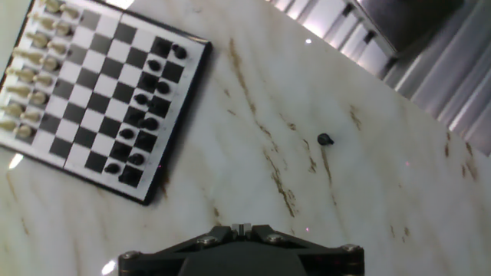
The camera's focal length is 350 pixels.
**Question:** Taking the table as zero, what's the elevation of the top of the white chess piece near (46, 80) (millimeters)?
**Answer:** 24

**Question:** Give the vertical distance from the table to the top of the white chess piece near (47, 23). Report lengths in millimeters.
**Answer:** 27

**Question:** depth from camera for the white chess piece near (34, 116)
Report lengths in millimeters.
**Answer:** 410

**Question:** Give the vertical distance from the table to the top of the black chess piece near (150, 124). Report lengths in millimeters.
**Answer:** 36

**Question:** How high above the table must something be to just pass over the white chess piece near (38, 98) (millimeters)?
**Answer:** 23

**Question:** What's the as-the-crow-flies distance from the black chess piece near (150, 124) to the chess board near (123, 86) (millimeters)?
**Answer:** 57

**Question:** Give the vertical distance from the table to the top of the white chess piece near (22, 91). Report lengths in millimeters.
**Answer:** 28

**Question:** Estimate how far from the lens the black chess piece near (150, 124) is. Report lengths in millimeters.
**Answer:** 406

